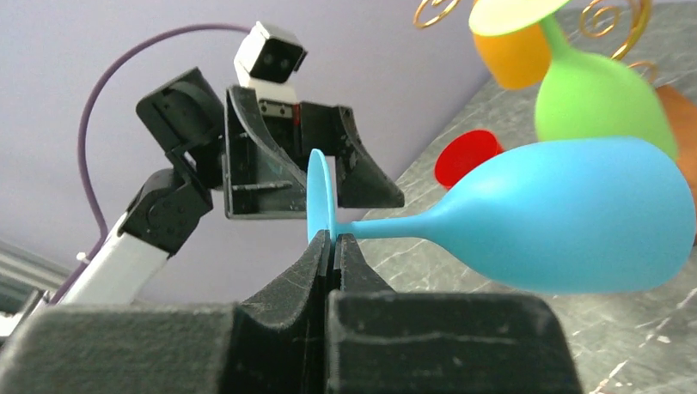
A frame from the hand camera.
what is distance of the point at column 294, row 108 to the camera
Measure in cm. 33.6
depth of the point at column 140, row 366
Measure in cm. 3.0
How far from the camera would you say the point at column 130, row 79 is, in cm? 57.5
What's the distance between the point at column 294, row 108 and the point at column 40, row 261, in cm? 57.7
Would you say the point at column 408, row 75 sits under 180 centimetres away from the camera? yes
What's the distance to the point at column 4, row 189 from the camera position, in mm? 574
